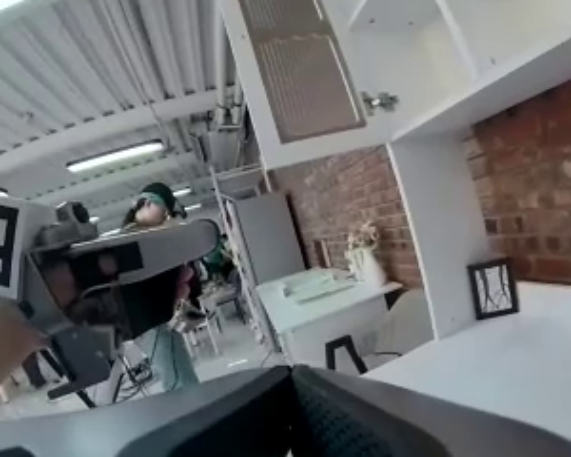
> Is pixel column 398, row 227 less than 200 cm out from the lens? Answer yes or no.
Yes.
